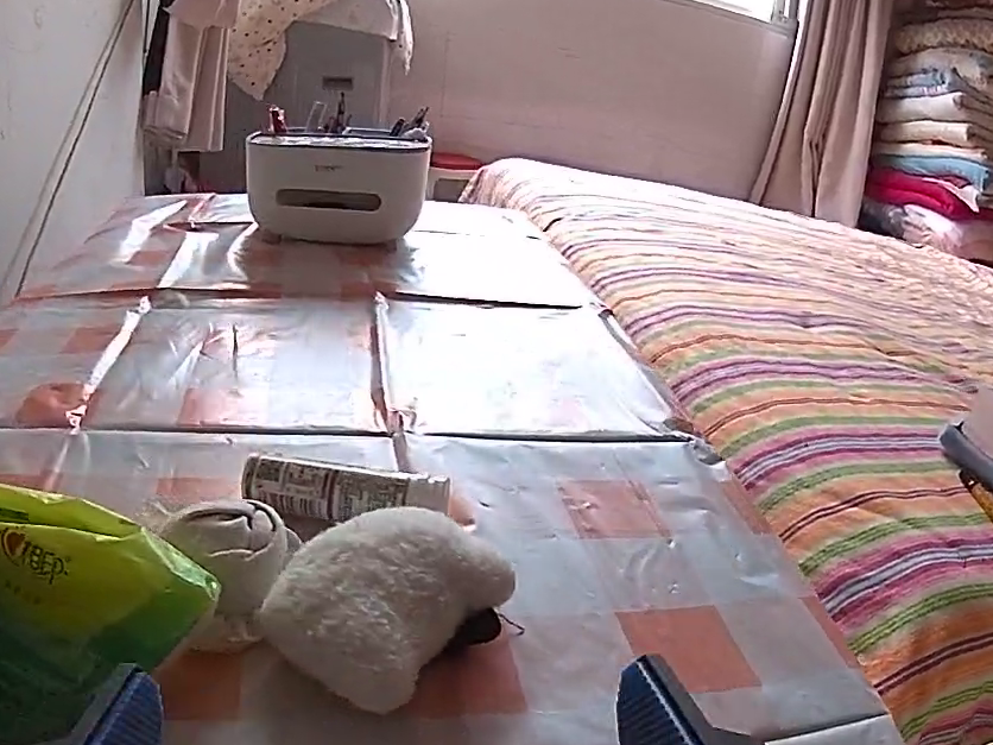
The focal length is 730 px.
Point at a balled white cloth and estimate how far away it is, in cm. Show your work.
Location: (231, 548)
Edge pixels: (218, 500), (257, 641)
Apparent size = sqrt((257 - 218)**2 + (641 - 500)**2) = 146 px
Actual size ~ 6.1 cm
Distance from the camera = focal length * actual size / apparent size = 730 * 6.1 / 146 = 30.5 cm
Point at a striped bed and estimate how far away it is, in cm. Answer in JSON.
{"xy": [925, 405], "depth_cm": 55.1}
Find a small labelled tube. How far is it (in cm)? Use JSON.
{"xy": [343, 488], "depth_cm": 35.6}
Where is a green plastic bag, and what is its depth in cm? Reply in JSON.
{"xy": [23, 607], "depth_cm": 23.6}
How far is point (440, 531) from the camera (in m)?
0.295
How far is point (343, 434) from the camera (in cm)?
44.8
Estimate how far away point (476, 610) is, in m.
0.293
